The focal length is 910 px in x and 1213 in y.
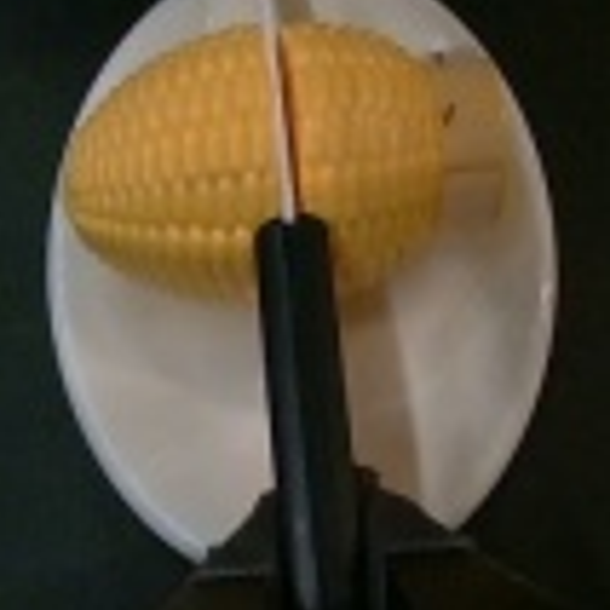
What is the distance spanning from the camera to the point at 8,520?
0.167 meters

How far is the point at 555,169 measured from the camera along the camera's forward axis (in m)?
0.184

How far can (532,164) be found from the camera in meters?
0.176

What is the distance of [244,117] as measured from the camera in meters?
0.146

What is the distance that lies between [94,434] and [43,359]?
1.8 cm

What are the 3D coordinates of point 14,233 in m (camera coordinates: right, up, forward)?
(-0.057, 0.010, 0.178)

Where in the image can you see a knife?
(284, 348)

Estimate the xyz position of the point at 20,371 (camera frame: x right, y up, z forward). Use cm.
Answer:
(-5.5, -1.0, 17.3)

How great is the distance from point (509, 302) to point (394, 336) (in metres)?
0.022

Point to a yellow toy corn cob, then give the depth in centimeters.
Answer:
[376, 158], 14.7 centimeters

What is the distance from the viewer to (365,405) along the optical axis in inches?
6.58

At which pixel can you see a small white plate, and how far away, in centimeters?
(440, 428), 16.6 centimeters

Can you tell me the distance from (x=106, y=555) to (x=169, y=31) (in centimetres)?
7.7

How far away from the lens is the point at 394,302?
17.1 centimetres

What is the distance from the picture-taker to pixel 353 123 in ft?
0.482

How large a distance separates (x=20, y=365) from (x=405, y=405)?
7.4 centimetres

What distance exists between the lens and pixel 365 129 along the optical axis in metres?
0.147
